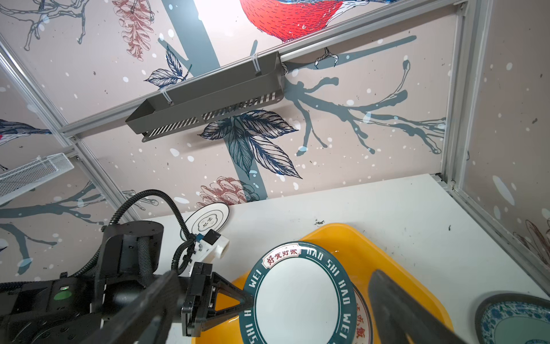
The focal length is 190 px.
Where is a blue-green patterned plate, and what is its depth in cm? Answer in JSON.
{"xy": [298, 283], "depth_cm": 32.1}
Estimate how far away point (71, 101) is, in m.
0.644
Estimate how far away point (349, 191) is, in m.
0.619
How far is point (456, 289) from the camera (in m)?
0.332
